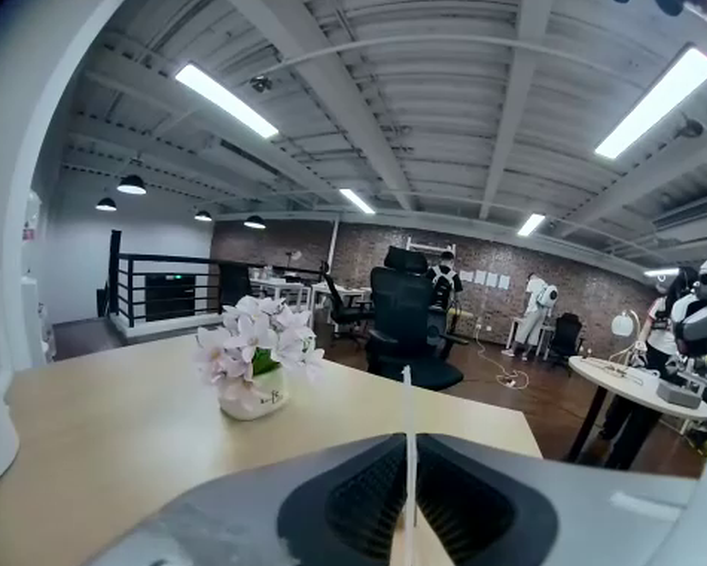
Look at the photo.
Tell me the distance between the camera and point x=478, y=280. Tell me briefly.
Roughly 3.77 metres.

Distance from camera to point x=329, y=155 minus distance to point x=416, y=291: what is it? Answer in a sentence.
Point x=329, y=155 is farther by 1.83 metres.

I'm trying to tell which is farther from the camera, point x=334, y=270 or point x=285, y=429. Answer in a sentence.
Point x=334, y=270 is more distant.

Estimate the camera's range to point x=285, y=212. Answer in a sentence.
The depth is 4.83 metres.

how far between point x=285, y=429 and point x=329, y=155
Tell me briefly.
Best guess: 3.67 metres.

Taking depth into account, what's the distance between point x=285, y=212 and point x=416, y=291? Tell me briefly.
Looks like 4.17 metres.

